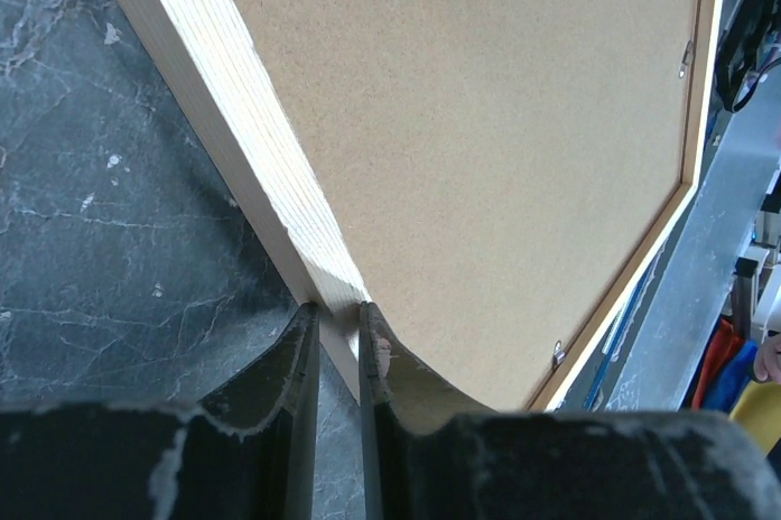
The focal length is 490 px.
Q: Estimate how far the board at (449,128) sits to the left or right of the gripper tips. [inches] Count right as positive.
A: +1.6
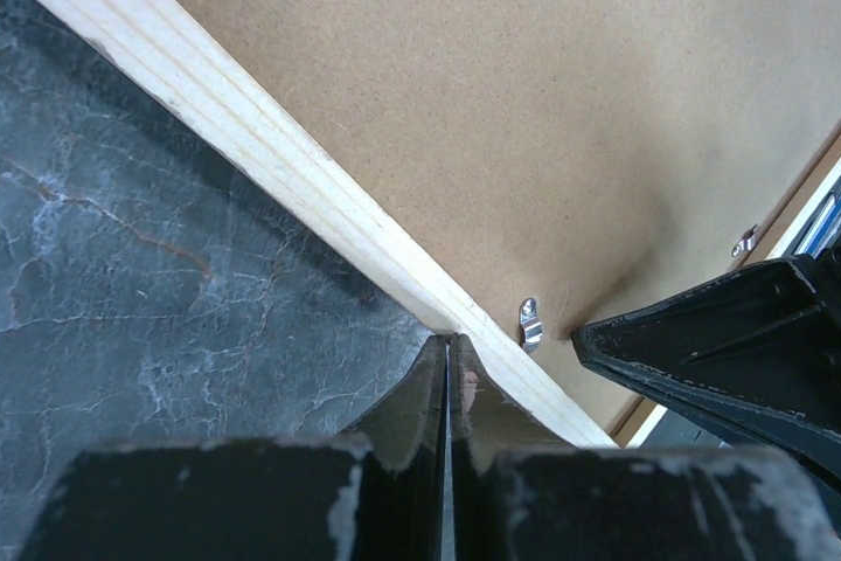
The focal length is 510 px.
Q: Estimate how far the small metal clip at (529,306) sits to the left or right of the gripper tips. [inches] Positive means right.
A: +1.2
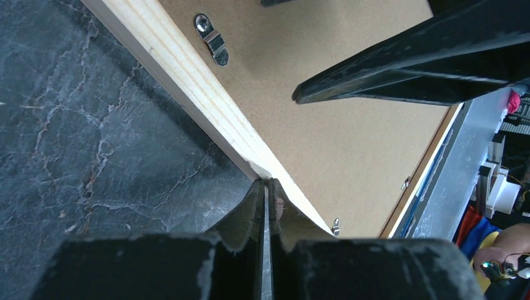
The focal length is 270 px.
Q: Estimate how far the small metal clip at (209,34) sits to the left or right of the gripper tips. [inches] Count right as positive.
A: -0.9
